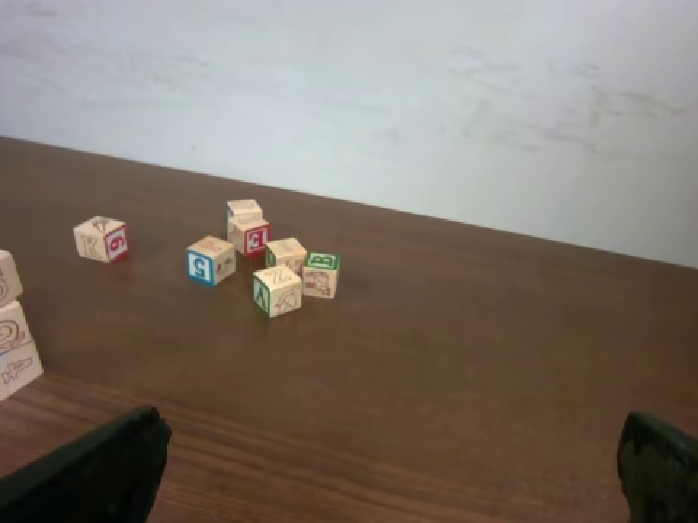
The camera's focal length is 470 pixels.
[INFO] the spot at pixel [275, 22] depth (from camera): 55.6 cm
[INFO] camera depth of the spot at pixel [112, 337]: 36.5 cm
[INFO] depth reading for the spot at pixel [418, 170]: 60.1 cm
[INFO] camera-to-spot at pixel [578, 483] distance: 28.5 cm
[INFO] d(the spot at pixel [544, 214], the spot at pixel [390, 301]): 27.7 cm
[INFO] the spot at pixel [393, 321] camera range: 41.6 cm
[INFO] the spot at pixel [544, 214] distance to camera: 59.0 cm
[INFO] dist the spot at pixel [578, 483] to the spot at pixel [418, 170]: 41.1 cm
